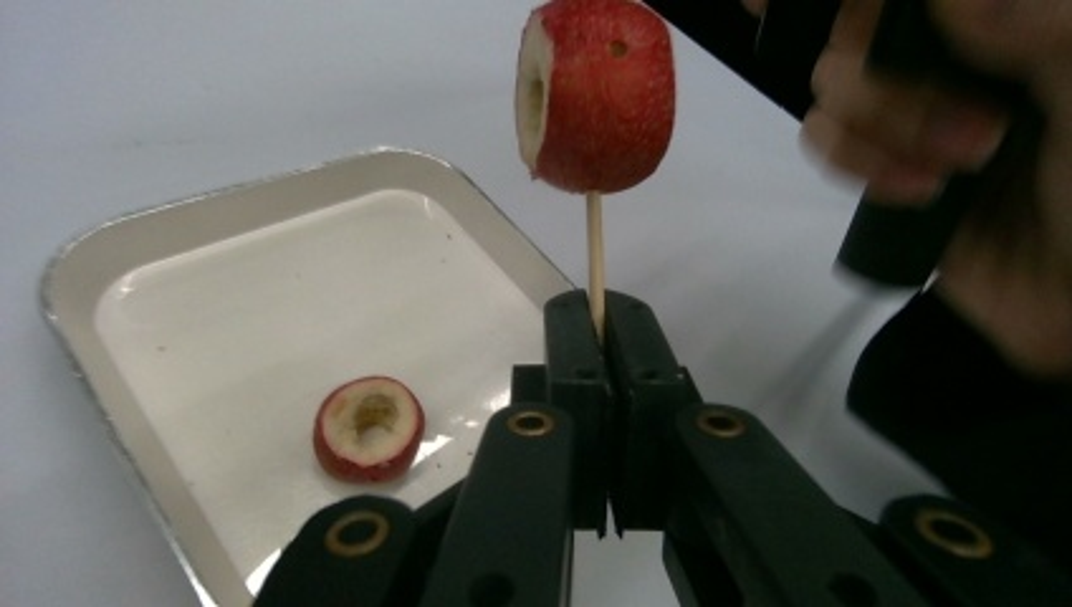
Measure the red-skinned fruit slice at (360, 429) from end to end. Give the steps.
Physical span ≈ 2.9 cm
Opposite edges: (314, 429), (420, 429)
Apparent span = 420 - 314 = 106 px
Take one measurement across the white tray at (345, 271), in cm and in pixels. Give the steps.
Physical span ≈ 15.0 cm
Opposite edges: (121, 444), (514, 230)
Apparent span = √((514 - 121)² + (444 - 230)²) = 447 px
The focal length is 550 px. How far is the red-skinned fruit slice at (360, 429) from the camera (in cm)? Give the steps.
Depth = focal length × physical span / apparent span = 550 × 2.9 / 106 = 15.0 cm
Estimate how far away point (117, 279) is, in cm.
17.8
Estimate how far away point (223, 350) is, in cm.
17.7
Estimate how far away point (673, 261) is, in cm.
28.1
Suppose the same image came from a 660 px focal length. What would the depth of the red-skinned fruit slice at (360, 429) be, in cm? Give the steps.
Depth = focal length × physical span / apparent span = 660 × 2.9 / 106 = 18.1 cm
